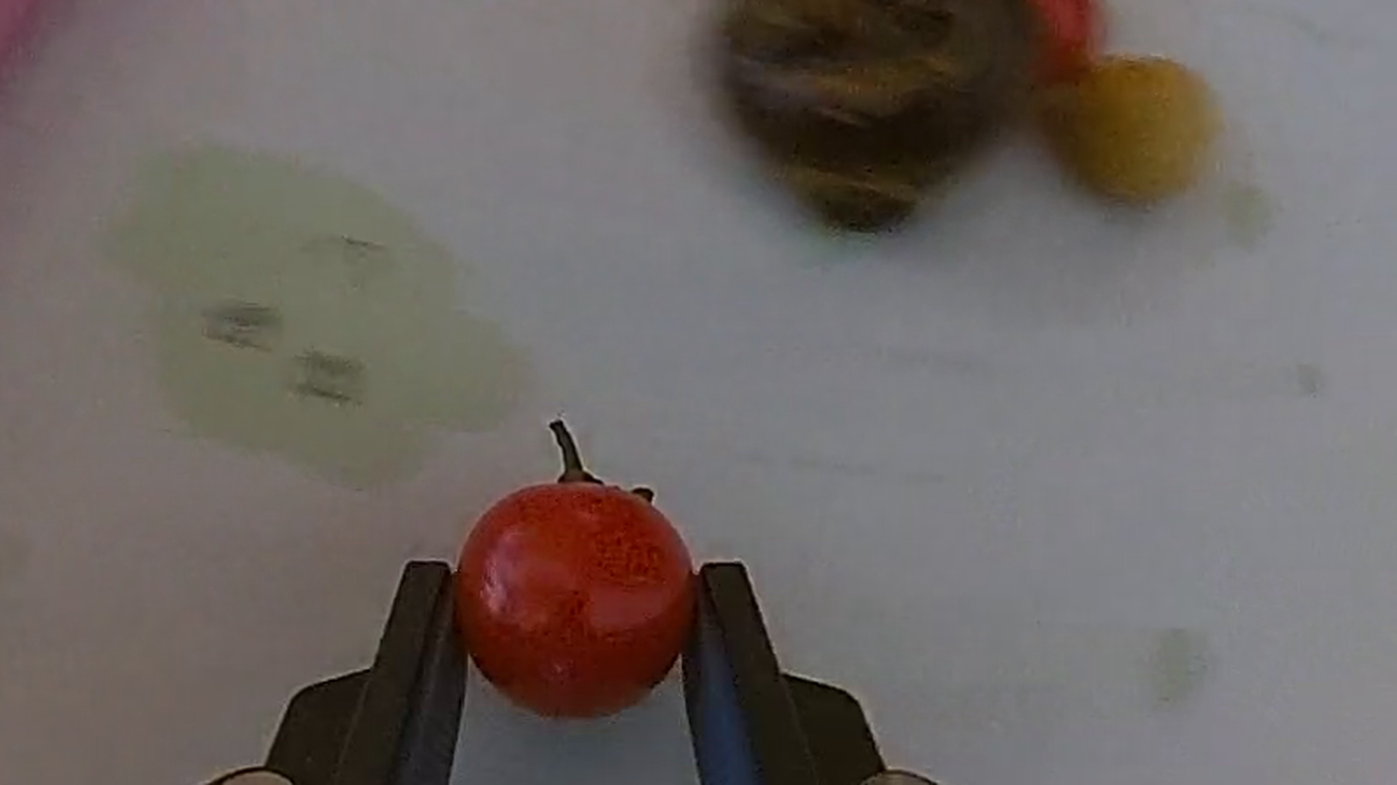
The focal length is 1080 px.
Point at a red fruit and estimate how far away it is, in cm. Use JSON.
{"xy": [577, 600], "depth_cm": 10.6}
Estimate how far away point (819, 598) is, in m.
0.137
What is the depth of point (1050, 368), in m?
0.149
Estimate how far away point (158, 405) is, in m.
0.144
